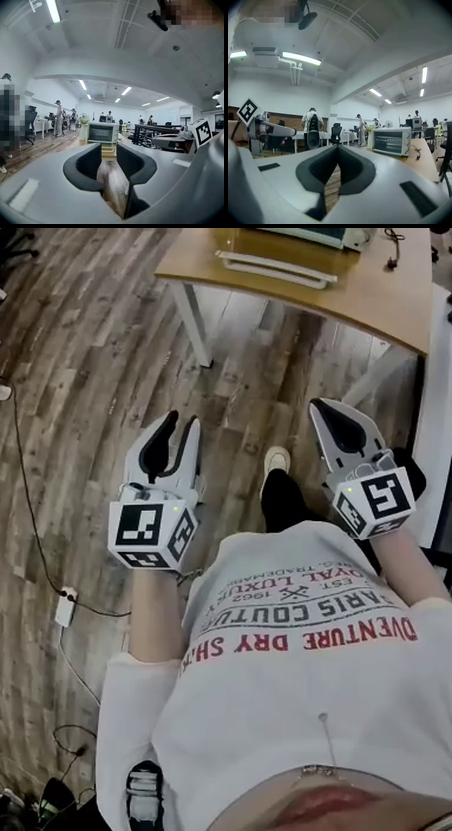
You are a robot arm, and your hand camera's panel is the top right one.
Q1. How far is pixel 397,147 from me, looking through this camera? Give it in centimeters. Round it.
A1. roughly 46 cm

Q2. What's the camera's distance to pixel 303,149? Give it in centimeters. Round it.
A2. roughly 216 cm

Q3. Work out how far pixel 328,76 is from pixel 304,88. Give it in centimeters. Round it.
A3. roughly 121 cm

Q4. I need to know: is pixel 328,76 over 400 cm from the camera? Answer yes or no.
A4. no

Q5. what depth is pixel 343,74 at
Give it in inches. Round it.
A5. roughly 95 in

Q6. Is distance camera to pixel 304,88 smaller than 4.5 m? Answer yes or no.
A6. yes

